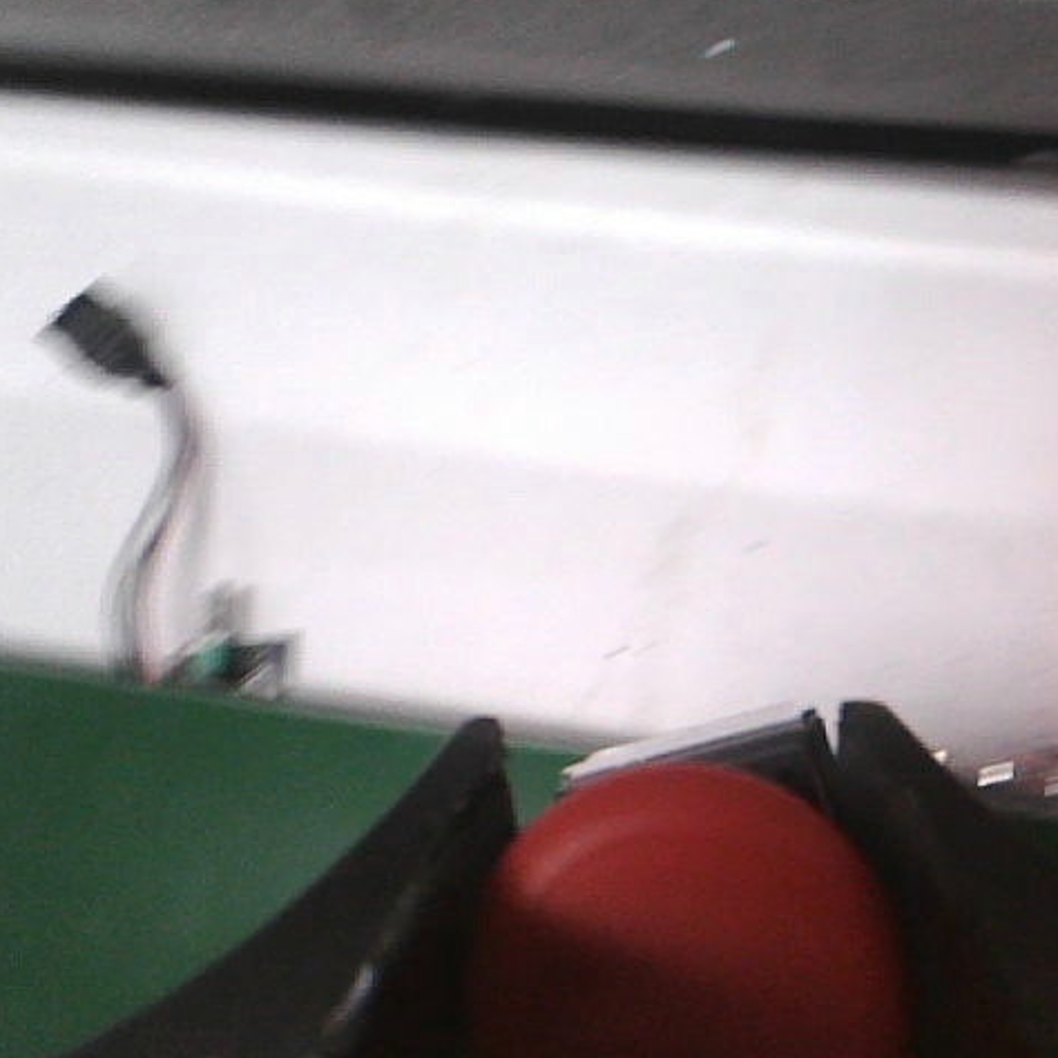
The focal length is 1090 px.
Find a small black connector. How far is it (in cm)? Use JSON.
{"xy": [97, 326], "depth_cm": 33.9}
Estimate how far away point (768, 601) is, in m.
0.303
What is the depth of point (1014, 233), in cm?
31.6
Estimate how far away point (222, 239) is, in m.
0.350
